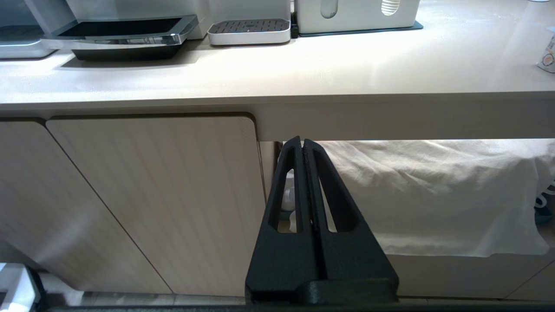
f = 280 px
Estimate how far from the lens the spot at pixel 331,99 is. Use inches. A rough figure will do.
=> I'd say 19 inches.
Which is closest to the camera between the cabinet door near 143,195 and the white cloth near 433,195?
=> The closer one is the cabinet door.
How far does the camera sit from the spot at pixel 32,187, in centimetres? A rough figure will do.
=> Roughly 68 centimetres from the viewpoint.
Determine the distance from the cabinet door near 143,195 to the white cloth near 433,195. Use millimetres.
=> Best guess: 756 millimetres.
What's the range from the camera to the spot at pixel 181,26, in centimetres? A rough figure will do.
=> Close to 59 centimetres.
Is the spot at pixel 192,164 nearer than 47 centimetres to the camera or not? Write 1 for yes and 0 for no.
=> 0
